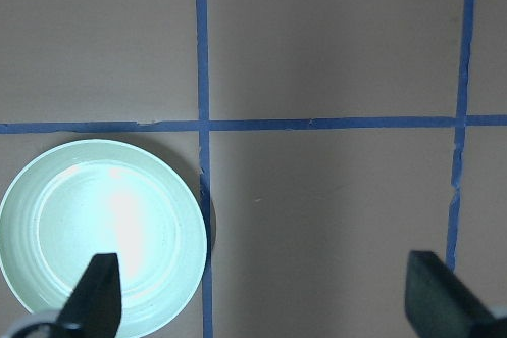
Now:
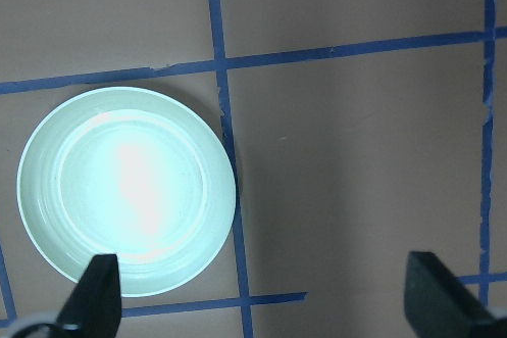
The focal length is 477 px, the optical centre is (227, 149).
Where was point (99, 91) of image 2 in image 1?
[84, 142]
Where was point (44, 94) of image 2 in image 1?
[33, 138]
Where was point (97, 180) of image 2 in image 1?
[75, 224]
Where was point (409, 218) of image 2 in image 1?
[374, 287]
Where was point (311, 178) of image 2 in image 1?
[282, 240]
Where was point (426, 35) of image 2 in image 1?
[401, 116]
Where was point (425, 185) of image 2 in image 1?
[391, 257]
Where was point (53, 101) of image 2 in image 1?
[41, 145]
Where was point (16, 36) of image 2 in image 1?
[12, 81]
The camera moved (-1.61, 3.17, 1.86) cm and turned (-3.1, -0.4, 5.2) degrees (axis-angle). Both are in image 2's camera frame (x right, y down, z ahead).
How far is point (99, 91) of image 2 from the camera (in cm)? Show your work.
In image 1: (84, 142)
Lens distortion: small
Corrected for the turn = (84, 142) rotated by (3.1, 0.4, -5.2) degrees = (86, 129)
Disparity in y = 129 - 91 = 38 px
Pixels from centre = 129 - 149 = -20 px
Depth = (focal length * move down - pixels from centre * move ahead) / disparity = (477 * 3.17 - (-20) * 1.86) / 38 = (1512.09 - (-37.2)) / 38 = 1549.29 / 38 = 40.8 cm
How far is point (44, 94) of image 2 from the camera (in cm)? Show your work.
In image 1: (33, 138)
Lens distortion: small
Corrected for the turn = (33, 138) rotated by (3.1, 0.4, -5.2) degrees = (35, 130)
Disparity in y = 130 - 94 = 36 px
Pixels from centre = 130 - 149 = -19 px
Depth = (focal length * move down - pixels from centre * move ahead) / disparity = (477 * 3.17 - (-19) * 1.86) / 36 = (1512.09 - (-35.34)) / 36 = 1547.43 / 36 = 43.0 cm
